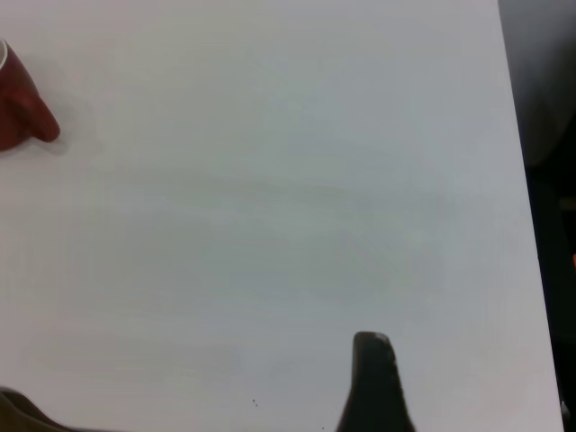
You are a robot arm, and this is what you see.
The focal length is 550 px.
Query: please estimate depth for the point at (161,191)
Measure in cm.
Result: I'd say 53.5 cm.
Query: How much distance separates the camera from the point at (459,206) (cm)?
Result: The camera is 54.5 cm from the point at (459,206).
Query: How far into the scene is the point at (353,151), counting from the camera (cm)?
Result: It's about 57.0 cm away.
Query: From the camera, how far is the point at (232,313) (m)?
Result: About 0.479 m from the camera.
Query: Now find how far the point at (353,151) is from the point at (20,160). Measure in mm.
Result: ~332 mm
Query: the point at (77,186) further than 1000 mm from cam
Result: No
